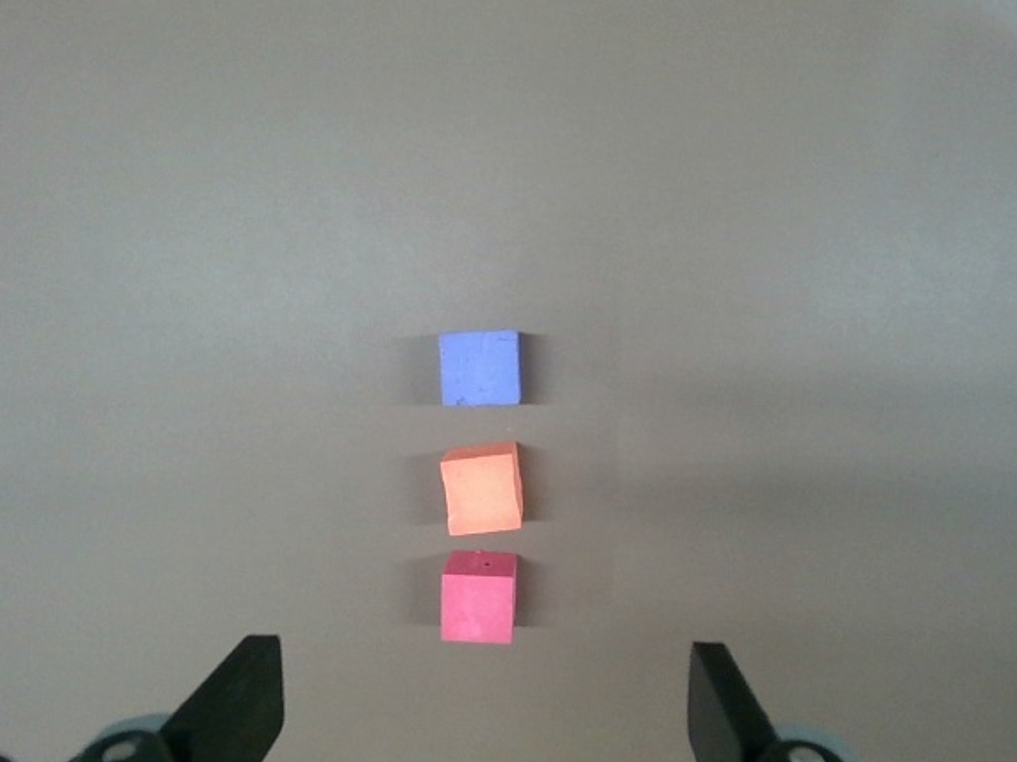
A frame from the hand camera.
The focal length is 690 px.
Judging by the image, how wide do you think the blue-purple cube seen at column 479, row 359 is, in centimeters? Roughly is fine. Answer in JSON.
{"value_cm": 6}

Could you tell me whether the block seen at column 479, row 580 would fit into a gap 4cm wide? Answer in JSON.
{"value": false}

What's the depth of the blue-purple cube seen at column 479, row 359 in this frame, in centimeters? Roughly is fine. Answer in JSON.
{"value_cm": 55}

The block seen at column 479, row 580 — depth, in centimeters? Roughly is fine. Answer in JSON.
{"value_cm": 58}

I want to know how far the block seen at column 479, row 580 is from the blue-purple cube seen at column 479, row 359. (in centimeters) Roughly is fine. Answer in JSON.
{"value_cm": 18}

